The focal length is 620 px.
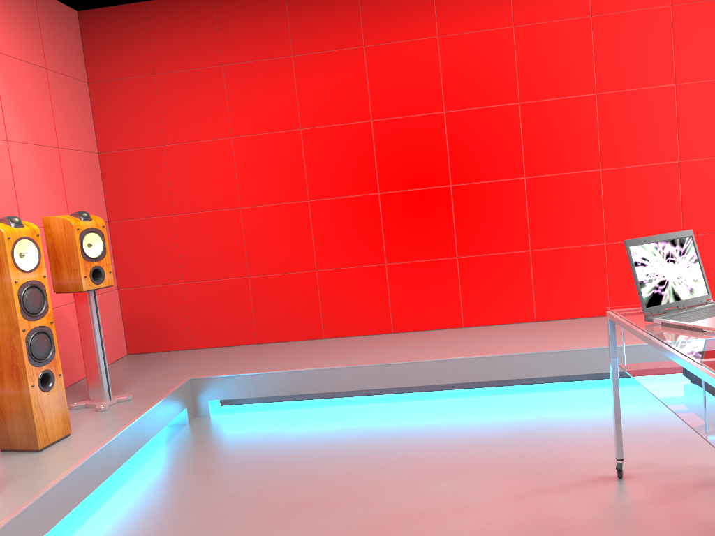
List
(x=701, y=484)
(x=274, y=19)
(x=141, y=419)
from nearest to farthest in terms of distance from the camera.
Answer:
(x=701, y=484) → (x=141, y=419) → (x=274, y=19)

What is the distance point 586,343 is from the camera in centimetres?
360

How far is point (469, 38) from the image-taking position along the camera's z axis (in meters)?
4.14

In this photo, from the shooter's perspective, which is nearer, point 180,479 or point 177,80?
point 180,479

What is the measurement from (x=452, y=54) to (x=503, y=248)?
1.36 meters

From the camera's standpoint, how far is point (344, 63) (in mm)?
4242

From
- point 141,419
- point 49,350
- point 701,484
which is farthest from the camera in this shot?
point 141,419

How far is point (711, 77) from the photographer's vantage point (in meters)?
4.02

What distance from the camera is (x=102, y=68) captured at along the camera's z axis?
4413 millimetres

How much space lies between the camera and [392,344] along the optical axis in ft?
13.4

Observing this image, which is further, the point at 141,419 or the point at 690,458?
the point at 141,419

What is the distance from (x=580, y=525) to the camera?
217 cm

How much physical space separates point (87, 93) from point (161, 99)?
0.54 metres

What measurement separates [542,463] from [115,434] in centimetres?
194

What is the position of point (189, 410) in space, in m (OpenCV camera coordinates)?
(-1.01, 0.86, 3.72)

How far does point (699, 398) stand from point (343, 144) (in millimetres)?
2927

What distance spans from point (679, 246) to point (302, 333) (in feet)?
9.16

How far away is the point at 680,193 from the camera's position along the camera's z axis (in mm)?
4119

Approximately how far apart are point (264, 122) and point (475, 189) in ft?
5.06

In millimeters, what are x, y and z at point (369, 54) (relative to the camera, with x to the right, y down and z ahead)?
(78, -1453, 4217)

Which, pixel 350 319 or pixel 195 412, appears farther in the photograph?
pixel 350 319

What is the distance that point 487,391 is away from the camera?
3717 mm

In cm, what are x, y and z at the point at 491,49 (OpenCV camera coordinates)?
(89, -146, 413)
